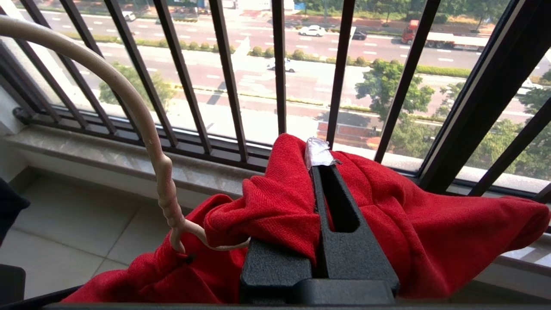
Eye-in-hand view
Input: For the log: distance between the spot at pixel (185,172) and the spot at pixel (101,143)? [cm]
Output: 39.3 centimeters.
Input: which one closer to camera, the spot at pixel (79,183) or the spot at pixel (185,172)?
Output: The spot at pixel (185,172).
Input: How far away from the viewer does the spot at pixel (254,123) sit? [cm]
Output: 84.5 centimeters.
Input: Is the spot at pixel (101,143) or is the spot at pixel (25,178) the farther one from the camera?
Output: The spot at pixel (25,178).
Input: Tell me the distance from the camera to the spot at pixel (63,273). [cm]
Output: 102.7 centimeters.
Input: 80 centimeters: is the spot at pixel (80,149) farther than that from the camera? Return a boolean.
Output: True
Input: The spot at pixel (63,273) to the spot at pixel (79,183), how far? [cm]
Output: 43.0 centimeters.
